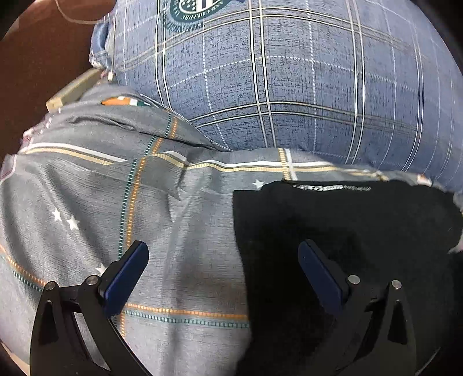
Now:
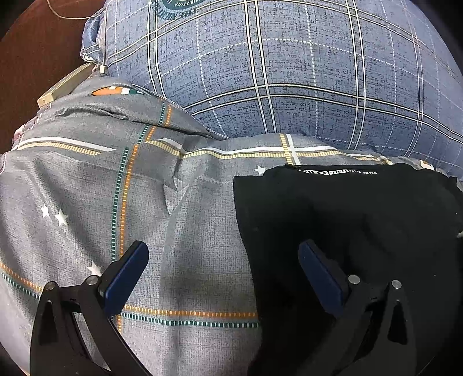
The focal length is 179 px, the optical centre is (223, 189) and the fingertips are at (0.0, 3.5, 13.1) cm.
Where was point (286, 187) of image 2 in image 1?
[281, 202]
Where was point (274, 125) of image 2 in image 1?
[274, 140]
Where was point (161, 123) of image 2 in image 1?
[167, 135]
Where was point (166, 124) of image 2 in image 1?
[172, 136]
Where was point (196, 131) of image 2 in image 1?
[200, 143]
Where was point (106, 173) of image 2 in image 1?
[115, 183]
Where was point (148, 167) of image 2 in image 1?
[154, 178]
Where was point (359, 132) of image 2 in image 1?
[357, 148]
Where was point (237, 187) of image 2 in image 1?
[235, 201]
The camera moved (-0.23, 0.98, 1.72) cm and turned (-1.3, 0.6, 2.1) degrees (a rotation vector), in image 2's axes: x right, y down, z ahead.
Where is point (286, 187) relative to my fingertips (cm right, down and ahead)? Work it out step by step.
In image 1: (281, 202)
Lens distortion: small
With the camera's turn undone = (281, 202) rotated by (1.3, -0.6, -2.1) degrees = (279, 196)
Shift in y = 196 - 187 = 9 px, too small to triangulate
Depth by eye ≈ 18.5 cm
Right of the camera ≈ 6.8 cm
Down from the camera ≈ -0.3 cm
Offset = (right, down, depth) - fingertips = (6.8, -0.3, 18.5) - (0.0, 3.5, 13.1) = (6.8, -3.8, 5.4) cm
If I closed now, would that point be between the fingertips? no
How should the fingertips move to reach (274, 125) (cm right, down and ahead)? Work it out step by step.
In image 1: (274, 140)
Lens distortion: small
With the camera's turn undone = (274, 140) rotated by (1.3, -0.6, -2.1) degrees = (270, 134)
Shift in y = 134 - 125 = 9 px, too small to triangulate
Depth by eye ≈ 25.2 cm
Right of the camera ≈ 7.6 cm
Down from the camera ≈ -9.8 cm
Offset = (right, down, depth) - fingertips = (7.6, -9.8, 25.2) - (0.0, 3.5, 13.1) = (7.6, -13.3, 12.1) cm
If I closed now, would that point be between the fingertips? no
